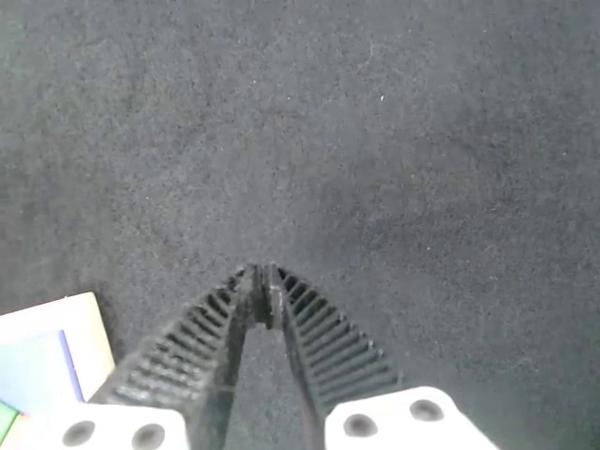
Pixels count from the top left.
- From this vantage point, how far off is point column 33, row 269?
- 164 mm
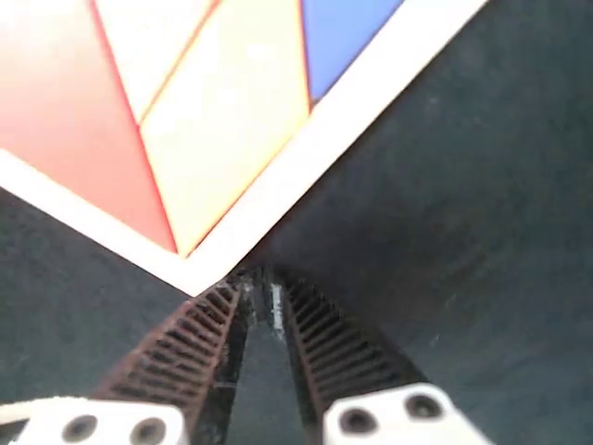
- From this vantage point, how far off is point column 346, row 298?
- 117 mm
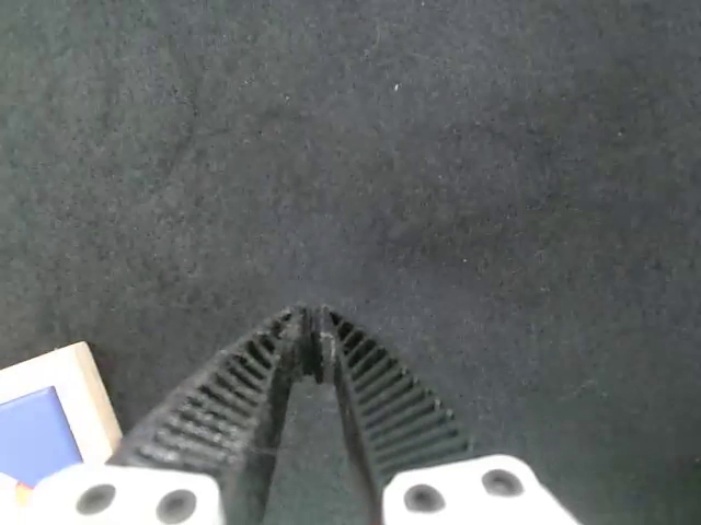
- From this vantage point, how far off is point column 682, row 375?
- 151 mm
